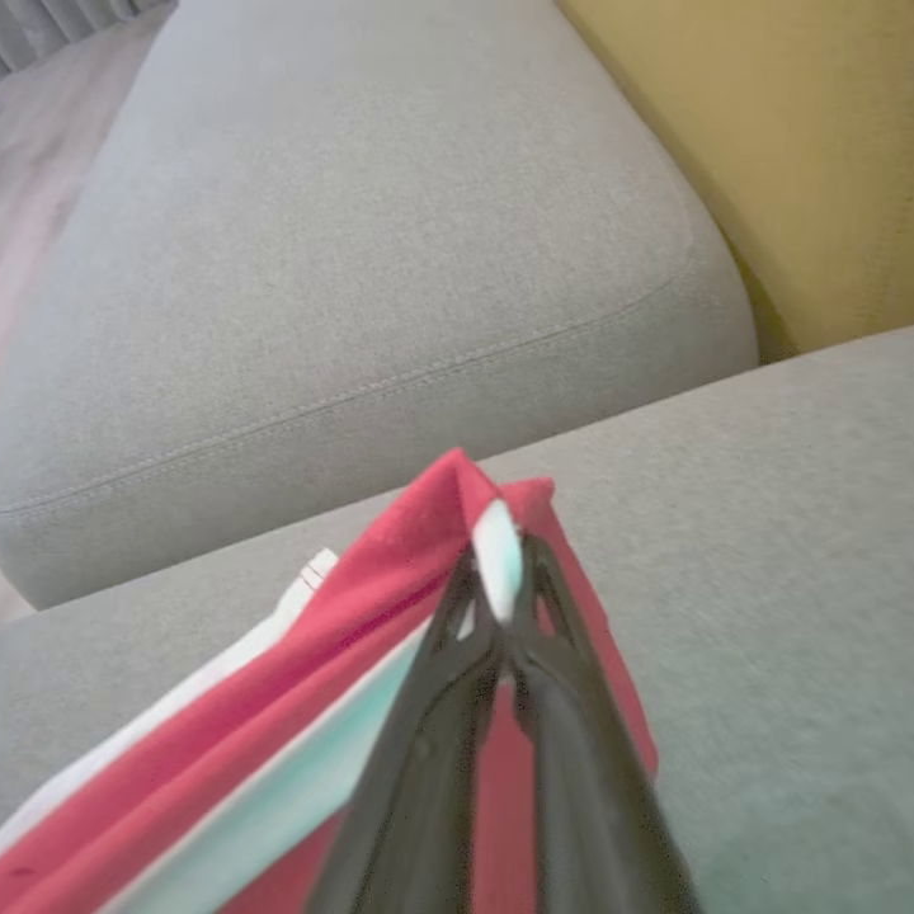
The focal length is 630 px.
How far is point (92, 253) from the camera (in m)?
0.503
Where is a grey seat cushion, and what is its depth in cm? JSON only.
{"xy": [391, 268], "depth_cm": 39.4}
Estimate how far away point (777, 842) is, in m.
0.162
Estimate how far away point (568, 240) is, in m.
0.381
